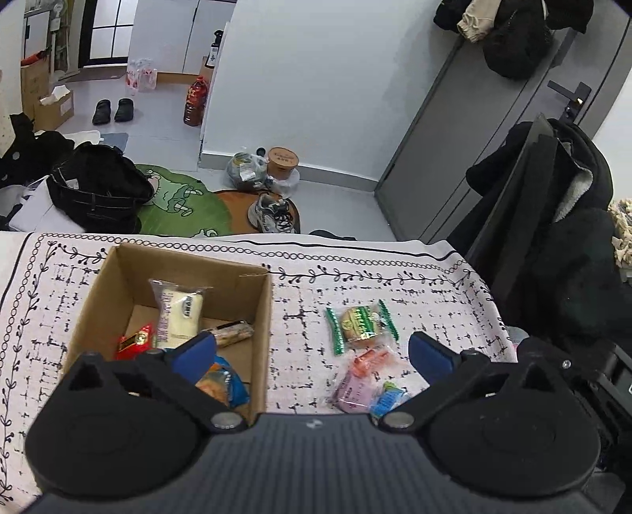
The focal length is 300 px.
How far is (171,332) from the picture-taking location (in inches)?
9.07

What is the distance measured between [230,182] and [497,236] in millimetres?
1051

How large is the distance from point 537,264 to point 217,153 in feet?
4.082

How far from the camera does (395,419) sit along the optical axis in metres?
0.060

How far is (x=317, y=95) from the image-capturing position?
3.580 feet

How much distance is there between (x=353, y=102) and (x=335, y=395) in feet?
3.948

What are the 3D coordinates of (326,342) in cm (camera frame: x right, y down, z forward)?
(1.6, 9.2, 33.3)

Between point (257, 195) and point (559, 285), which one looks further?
point (257, 195)

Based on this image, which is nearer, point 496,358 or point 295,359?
point 295,359

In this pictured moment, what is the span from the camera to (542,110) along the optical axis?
628mm

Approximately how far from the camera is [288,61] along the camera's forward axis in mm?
950

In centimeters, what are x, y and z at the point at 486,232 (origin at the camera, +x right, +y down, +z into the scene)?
(31.9, -5.8, 47.2)

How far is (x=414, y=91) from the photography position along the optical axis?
110.9cm

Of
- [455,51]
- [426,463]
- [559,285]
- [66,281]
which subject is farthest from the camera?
[455,51]

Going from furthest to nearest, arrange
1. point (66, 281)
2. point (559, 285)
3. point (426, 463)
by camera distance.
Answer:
point (559, 285)
point (66, 281)
point (426, 463)

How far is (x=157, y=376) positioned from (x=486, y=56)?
1.176m

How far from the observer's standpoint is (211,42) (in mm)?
1601

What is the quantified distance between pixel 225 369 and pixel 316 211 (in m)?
1.092

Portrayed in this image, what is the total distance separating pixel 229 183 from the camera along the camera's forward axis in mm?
1187

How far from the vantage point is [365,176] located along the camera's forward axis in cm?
147.0

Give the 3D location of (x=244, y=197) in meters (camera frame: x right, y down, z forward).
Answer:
(-0.275, -0.265, 1.144)

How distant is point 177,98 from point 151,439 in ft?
6.855

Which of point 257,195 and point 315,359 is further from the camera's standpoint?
point 257,195
